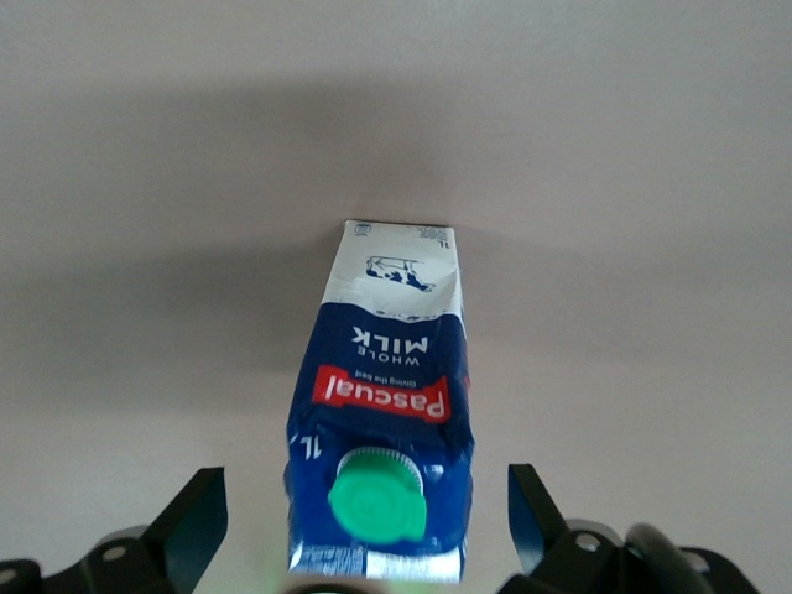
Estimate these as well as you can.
Edge to edge, the green cap spans 3.2cm.
The distance from the camera to the green cap comes out to 16.1cm.
